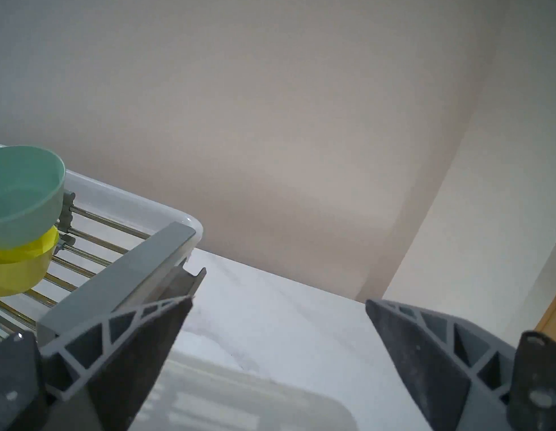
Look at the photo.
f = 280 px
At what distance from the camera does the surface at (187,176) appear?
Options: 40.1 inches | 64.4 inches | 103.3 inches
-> 40.1 inches
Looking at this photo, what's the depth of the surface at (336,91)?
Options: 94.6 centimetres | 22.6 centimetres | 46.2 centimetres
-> 94.6 centimetres
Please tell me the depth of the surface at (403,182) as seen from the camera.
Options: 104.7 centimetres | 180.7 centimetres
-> 104.7 centimetres
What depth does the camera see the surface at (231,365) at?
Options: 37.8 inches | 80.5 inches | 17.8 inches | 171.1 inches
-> 17.8 inches
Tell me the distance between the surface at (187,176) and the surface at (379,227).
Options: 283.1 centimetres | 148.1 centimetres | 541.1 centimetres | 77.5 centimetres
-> 77.5 centimetres
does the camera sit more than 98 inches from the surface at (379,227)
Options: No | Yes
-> No
